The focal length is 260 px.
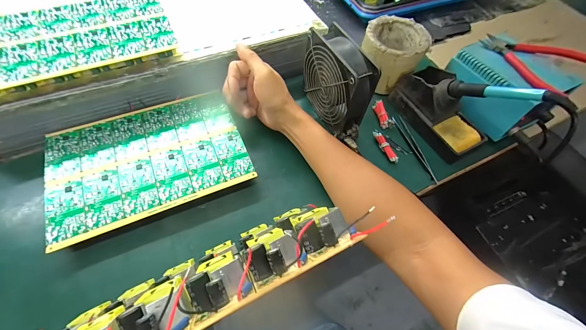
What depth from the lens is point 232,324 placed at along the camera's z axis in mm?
394

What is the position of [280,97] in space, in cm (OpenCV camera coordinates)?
(-1.7, -8.9, 34.6)

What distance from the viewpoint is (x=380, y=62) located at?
0.42m

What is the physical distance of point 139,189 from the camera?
32.6 centimetres

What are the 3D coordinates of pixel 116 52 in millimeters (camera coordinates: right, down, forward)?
(-226, -143, 334)

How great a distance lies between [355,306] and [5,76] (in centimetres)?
109.9

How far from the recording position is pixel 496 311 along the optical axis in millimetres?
195

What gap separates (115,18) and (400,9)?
53.4cm

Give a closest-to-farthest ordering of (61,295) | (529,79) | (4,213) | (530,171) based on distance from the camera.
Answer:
1. (61,295)
2. (4,213)
3. (529,79)
4. (530,171)

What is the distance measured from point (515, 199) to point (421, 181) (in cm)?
101.7

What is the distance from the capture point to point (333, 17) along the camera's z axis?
59.1 cm

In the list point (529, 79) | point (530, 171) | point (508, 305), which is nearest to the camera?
point (508, 305)

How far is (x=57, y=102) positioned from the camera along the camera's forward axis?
13.19 inches

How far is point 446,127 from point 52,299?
55.1 centimetres

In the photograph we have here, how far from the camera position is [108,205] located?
1.032ft

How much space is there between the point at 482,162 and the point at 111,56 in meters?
0.55

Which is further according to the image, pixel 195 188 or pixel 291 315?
pixel 291 315

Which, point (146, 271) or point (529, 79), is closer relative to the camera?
point (146, 271)

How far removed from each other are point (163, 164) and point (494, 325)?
1.222 ft

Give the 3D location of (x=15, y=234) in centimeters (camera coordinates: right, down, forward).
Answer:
(-33.5, 8.4, 31.6)

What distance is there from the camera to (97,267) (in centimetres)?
29.7

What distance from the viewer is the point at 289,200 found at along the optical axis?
1.165 ft
